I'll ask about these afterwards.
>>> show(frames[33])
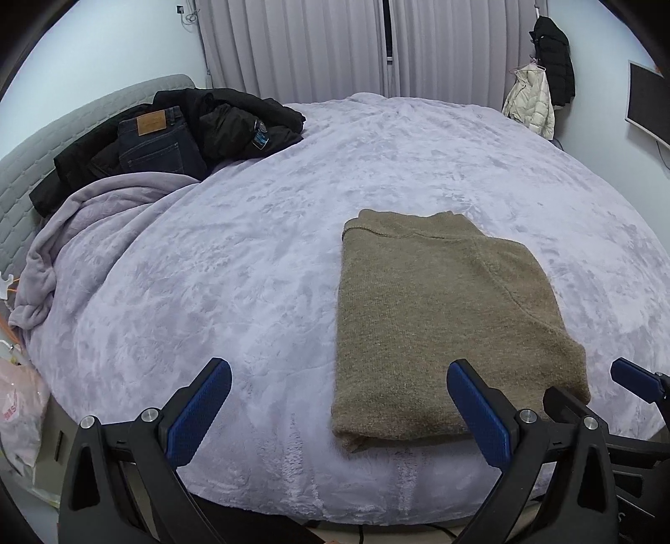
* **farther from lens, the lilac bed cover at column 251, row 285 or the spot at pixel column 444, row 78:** the spot at pixel column 444, row 78
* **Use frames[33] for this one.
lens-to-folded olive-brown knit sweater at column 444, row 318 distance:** 19.0 cm
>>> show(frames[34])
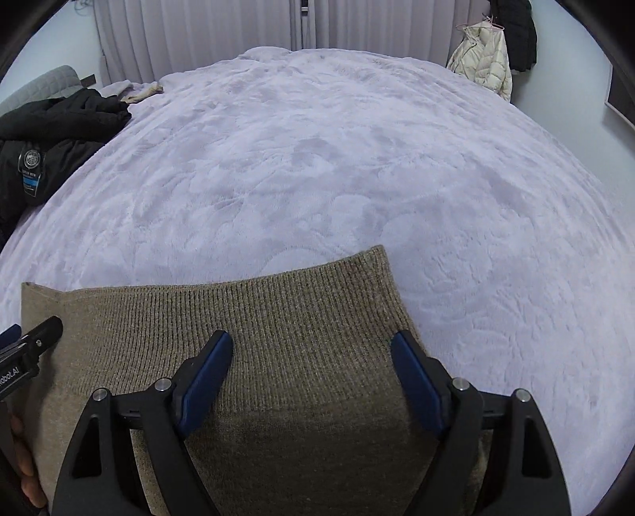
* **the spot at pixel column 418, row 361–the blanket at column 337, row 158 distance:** 14.6 cm
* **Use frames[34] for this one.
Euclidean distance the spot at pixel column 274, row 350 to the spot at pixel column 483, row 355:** 9.2 cm
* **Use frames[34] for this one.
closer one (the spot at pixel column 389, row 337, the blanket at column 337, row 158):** the spot at pixel column 389, row 337
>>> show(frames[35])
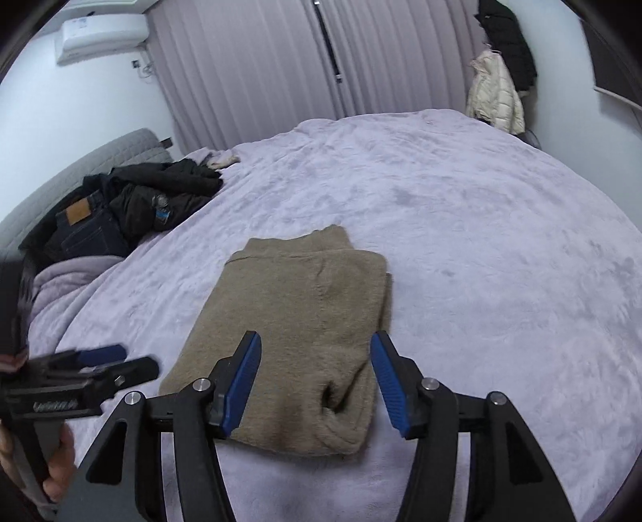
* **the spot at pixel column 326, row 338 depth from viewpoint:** 20.3 cm
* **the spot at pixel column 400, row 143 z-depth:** 60.3 cm
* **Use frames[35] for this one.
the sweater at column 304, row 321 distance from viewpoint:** 22.3 cm
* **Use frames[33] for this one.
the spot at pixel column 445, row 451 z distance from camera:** 15.4 cm
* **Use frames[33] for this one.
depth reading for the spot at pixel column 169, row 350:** 23.8 cm
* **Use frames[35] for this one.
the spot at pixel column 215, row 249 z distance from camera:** 43.4 cm
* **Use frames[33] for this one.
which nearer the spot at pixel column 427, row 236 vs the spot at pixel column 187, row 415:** the spot at pixel column 187, row 415
